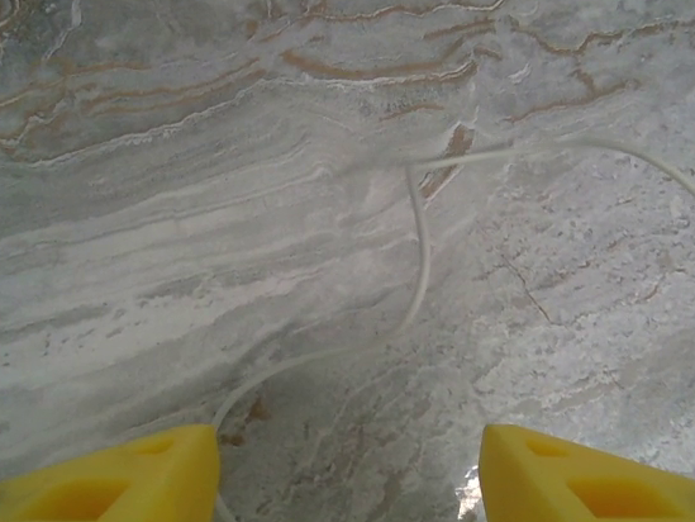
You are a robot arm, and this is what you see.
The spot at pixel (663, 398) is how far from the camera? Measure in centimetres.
12.8 centimetres
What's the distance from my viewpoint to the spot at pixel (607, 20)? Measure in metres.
0.150 metres
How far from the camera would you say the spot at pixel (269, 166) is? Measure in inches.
4.7 inches
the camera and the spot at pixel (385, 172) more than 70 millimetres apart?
yes
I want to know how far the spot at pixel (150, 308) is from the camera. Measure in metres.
0.108 metres
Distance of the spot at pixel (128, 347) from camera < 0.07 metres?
no
